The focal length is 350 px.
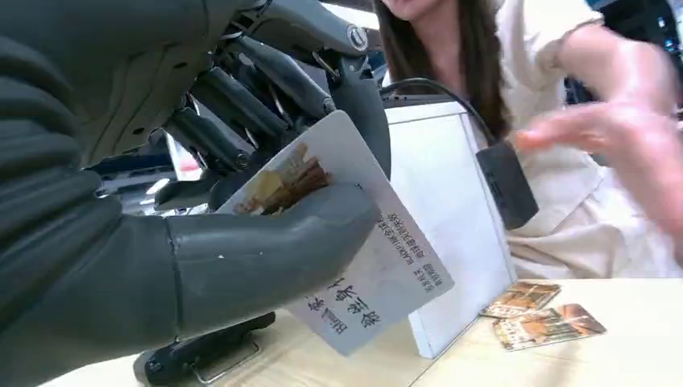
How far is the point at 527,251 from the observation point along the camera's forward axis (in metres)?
0.583

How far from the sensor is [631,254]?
0.520 m
